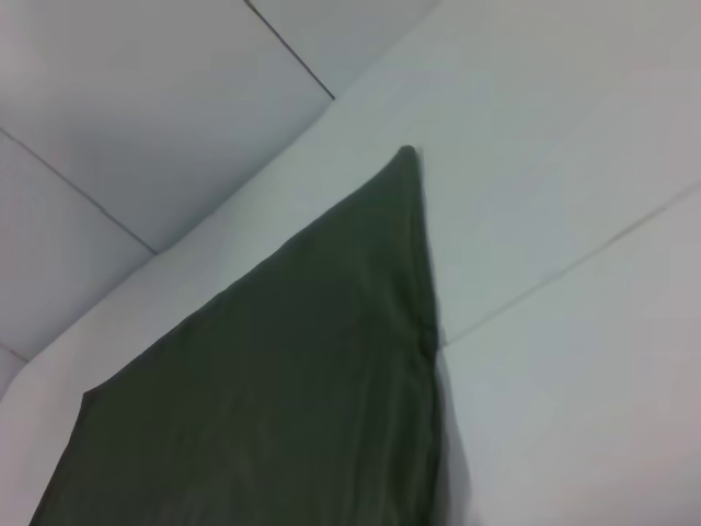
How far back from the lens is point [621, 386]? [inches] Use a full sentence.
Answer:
From the viewpoint of this photo, point [621, 386] is 13 inches away.
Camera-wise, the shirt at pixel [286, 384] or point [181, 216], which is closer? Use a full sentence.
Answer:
Of the shirt at pixel [286, 384] and point [181, 216], the shallower in depth is the shirt at pixel [286, 384].
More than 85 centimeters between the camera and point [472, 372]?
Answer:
No.
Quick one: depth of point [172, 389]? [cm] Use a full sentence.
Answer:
The depth of point [172, 389] is 68 centimeters.
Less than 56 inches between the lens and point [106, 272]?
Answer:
Yes.
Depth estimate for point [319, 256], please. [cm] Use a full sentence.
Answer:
The range from the camera to point [319, 256] is 64 centimeters.
